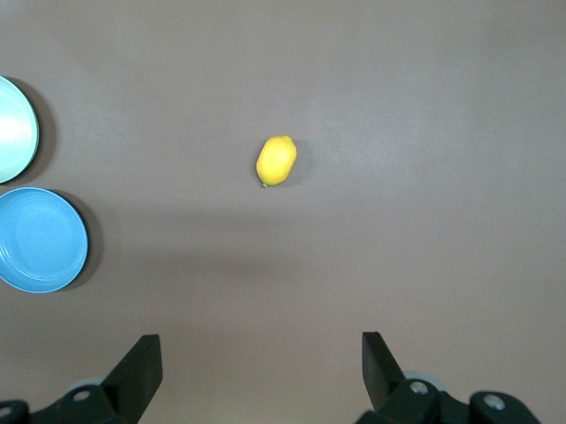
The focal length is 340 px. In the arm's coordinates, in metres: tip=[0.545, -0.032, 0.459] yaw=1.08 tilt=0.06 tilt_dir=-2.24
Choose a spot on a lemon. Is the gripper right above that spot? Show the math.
Lemon: at (276, 161)
Spot straight below the gripper: (292, 219)
Error right in the image ≈ -0.023 m
Error up in the image ≈ 0.102 m
Image right, in the arm's axes = (cos(yaw), sin(yaw)) = (cos(1.08), sin(1.08)) = (0.471, 0.882)
Image up, in the arm's axes = (-sin(yaw), cos(yaw)) = (-0.882, 0.471)
Move = error right * image right + error up * image up = -0.023 * (0.471, 0.882) + 0.102 * (-0.882, 0.471) = (-0.101, 0.028) m
Target = tip + move = (0.545, -0.032) + (-0.101, 0.028) = (0.444, -0.004) m
Length of the move = sqrt((-0.101)^2 + 0.028^2) = 0.105 m
Lined up (within 0.02 m)? 0.105 >= 0.02, so no
